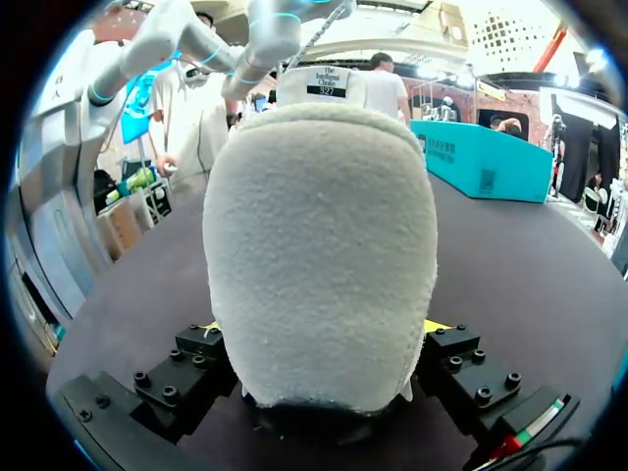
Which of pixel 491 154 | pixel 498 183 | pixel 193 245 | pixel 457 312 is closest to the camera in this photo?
pixel 457 312

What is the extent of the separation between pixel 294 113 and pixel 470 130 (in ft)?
1.292

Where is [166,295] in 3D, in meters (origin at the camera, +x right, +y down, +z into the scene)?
(-0.168, 0.056, 0.160)

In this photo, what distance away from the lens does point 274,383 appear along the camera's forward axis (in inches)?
1.95

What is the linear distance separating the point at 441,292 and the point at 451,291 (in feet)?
0.034

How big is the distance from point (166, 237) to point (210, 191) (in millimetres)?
330

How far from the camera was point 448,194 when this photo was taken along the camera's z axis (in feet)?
1.101

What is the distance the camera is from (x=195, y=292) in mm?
166

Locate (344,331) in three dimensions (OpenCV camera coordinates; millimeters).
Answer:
(4, 22, 47)

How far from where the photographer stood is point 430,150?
0.455 meters

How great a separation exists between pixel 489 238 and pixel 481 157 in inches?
7.04

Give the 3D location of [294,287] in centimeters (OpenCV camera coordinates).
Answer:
(-0.8, 1.1, 4.8)

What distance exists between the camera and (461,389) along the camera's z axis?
0.042m

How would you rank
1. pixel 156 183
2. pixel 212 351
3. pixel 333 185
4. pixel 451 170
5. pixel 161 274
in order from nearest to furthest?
pixel 333 185, pixel 212 351, pixel 161 274, pixel 451 170, pixel 156 183

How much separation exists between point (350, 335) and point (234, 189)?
0.151 feet

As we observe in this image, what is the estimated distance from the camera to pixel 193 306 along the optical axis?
150 mm

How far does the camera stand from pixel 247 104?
3563 millimetres

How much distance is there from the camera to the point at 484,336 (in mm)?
105

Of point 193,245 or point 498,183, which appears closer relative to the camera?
point 193,245

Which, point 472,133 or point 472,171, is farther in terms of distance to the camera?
point 472,171

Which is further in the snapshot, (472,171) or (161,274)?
(472,171)

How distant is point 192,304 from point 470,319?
0.763 ft

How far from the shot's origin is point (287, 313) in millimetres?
48
